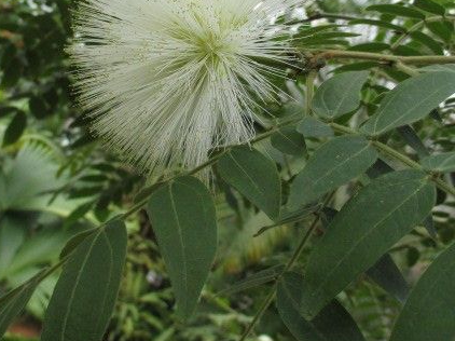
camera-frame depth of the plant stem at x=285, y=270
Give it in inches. The plant stem at x=285, y=270 sits 10.1 inches from the camera.
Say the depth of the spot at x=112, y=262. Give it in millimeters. Relative to the camera, the spot at x=112, y=262 sits at a depth of 243 millimeters.
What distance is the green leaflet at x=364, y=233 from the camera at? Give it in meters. The green leaflet at x=364, y=233 has a depth from the camera of 0.217 meters.
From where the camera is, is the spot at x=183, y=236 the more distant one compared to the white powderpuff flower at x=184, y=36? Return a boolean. false
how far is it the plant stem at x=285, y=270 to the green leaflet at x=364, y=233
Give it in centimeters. distance from the plant stem at x=285, y=270 to the green leaflet at x=364, y=233 is roughly 4.4 centimeters
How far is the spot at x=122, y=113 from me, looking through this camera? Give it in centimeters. The spot at x=122, y=113 appears at a camera distance of 30.3 centimeters.
